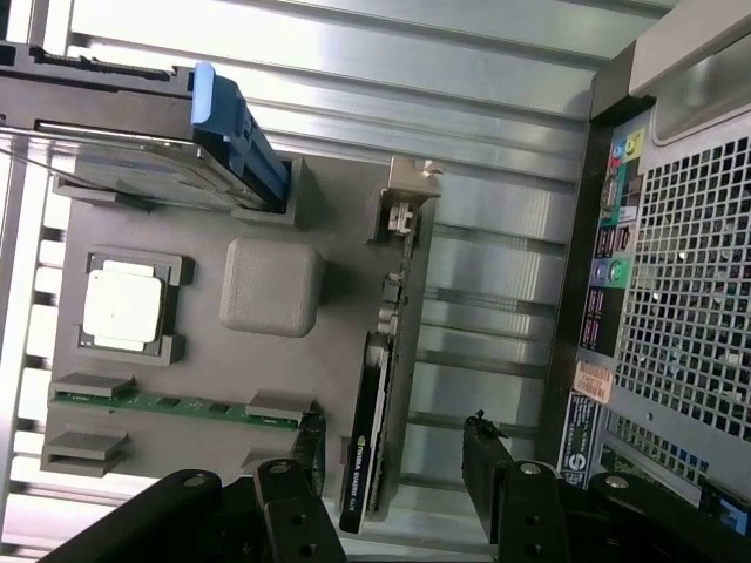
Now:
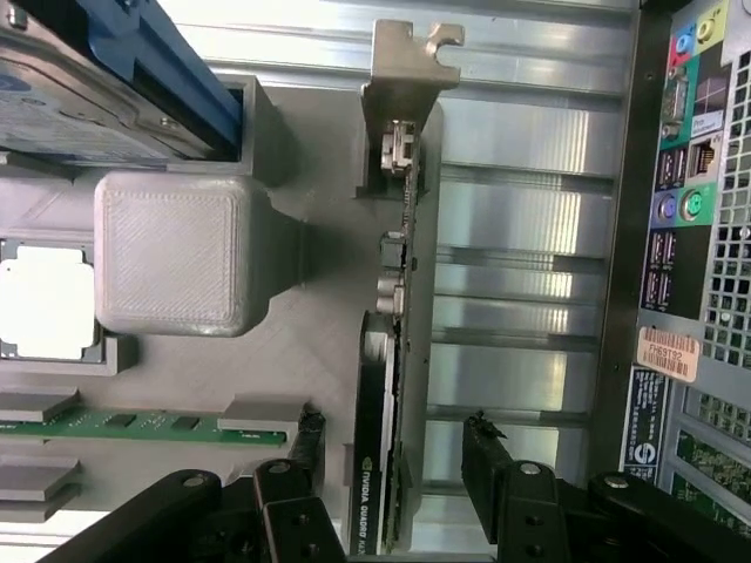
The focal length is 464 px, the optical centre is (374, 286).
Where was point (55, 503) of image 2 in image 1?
[109, 464]
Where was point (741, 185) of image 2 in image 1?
[643, 262]
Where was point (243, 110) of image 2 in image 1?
[290, 176]
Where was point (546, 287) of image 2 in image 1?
[509, 325]
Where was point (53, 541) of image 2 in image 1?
[96, 499]
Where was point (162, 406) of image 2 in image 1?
[199, 394]
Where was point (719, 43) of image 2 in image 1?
[638, 158]
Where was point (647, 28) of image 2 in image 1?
[593, 137]
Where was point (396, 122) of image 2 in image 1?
[401, 203]
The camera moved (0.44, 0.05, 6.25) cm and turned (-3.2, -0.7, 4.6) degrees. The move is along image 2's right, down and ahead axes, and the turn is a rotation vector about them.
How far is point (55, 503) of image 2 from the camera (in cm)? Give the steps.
Match in image 1: (109, 464)
Lens distortion: small
Corrected for the turn = (109, 464) rotated by (3.2, 0.7, -4.6) degrees = (135, 454)
Shift in x = 135 - 55 = 80 px
Pixels from centre = 135 - 374 = -239 px
Depth = (focal length * move right - pixels from centre * move ahead) / shift = (464 * 0.44 - (-239) * 6.25) / 80 = (204.16 - (-1493.75)) / 80 = 1697.91 / 80 = 21.2 cm
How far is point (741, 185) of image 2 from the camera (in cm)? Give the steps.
Match in image 1: (643, 262)
Lens distortion: small
Corrected for the turn = (643, 262) rotated by (3.2, 0.7, -4.6) degrees = (648, 214)
Shift in x = 648 - 741 = -93 px
Pixels from centre = 648 - 374 = 274 px
Depth = (focal length * move right - pixels from centre * move ahead) / shift = (464 * 0.44 - 274 * 6.25) / (-93) = (204.16 - 1712.5) / (-93) = -1508.34 / (-93) = 16.2 cm
